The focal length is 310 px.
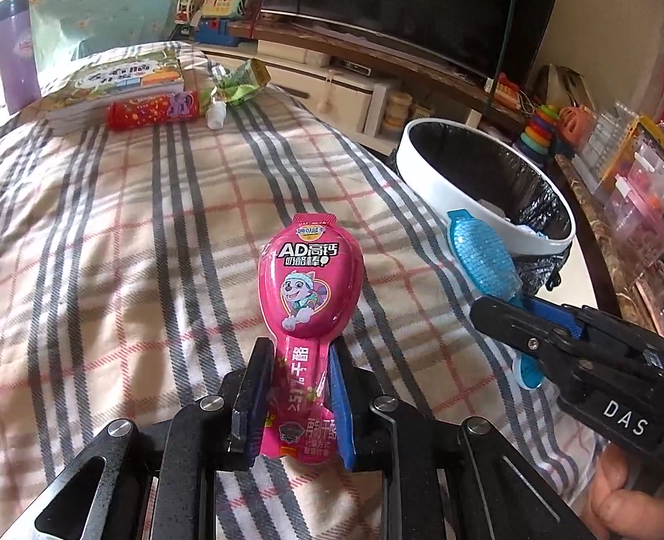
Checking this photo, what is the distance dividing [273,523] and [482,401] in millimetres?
119

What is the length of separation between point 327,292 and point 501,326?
0.09 metres

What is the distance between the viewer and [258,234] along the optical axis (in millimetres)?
177

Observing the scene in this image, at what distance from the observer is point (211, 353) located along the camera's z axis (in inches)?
5.00

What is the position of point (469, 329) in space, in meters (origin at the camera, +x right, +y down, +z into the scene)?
(0.082, 0.035, 0.168)

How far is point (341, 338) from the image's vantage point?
117 mm

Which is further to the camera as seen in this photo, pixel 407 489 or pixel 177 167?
pixel 177 167

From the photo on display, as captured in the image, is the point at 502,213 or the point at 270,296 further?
the point at 502,213

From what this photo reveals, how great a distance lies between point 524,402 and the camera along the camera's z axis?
14.3 cm

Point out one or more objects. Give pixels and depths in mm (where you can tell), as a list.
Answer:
- pink snack wrapper (309, 299): 117 mm
- plaid blanket (111, 264): 135 mm
- green packet (242, 83)
- red tube (151, 111): 220 mm
- purple bottle (13, 53)

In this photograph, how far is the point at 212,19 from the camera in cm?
105.8

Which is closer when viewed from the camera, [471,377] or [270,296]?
[270,296]

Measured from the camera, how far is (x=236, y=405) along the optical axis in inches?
3.04

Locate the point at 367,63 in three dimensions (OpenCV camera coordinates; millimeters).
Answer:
(148, -744, 942)

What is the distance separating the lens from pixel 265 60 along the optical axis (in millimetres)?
1050

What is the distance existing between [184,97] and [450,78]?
104.9 centimetres

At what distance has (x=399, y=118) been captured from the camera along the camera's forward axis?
1.07m

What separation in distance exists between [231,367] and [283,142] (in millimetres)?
188
